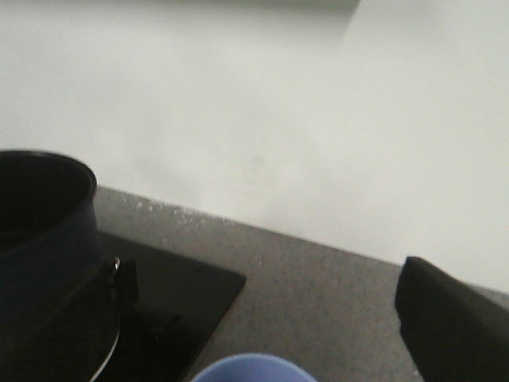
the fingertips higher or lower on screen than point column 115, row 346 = Higher.
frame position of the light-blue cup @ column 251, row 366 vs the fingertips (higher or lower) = Lower.
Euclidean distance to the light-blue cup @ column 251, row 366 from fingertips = 12.5 centimetres.
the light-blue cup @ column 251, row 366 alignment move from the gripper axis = Left by 0.3 centimetres, down by 10.3 centimetres.
